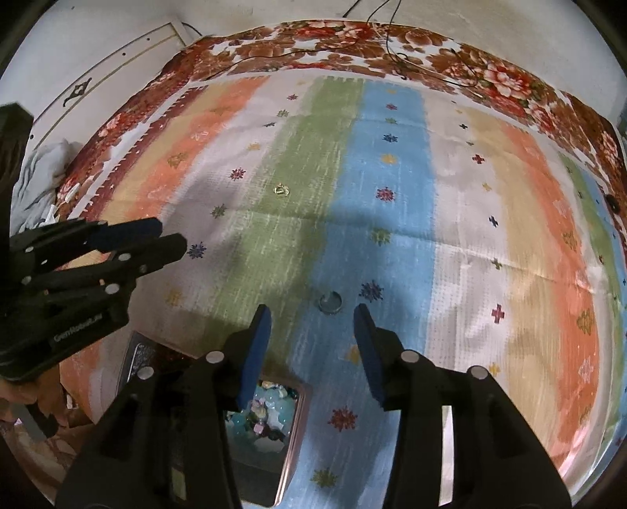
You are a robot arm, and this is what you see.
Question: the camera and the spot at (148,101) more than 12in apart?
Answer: Yes.

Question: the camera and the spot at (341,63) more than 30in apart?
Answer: No.

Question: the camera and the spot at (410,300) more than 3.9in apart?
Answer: Yes.

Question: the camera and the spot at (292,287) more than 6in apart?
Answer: Yes.

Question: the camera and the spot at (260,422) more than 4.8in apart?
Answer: Yes.

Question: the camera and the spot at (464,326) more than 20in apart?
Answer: No.

